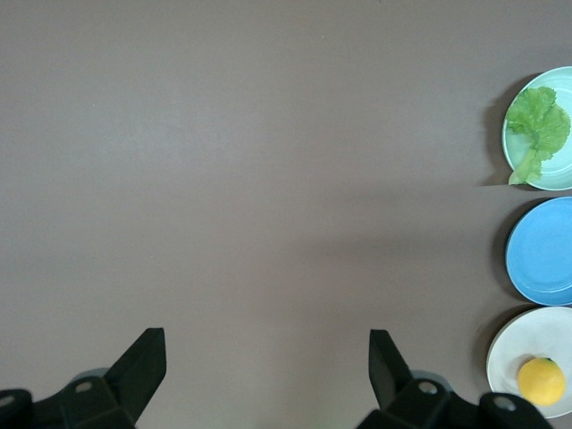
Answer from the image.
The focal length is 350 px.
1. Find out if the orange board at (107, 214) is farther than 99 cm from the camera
The camera can't see the orange board from here.
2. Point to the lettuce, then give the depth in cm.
(538, 125), 55.8 cm
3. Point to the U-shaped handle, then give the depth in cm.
I can't spot any U-shaped handle.
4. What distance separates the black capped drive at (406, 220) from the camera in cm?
I'd need a view that shows the black capped drive, and this one doesn't.
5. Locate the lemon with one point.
(542, 382)
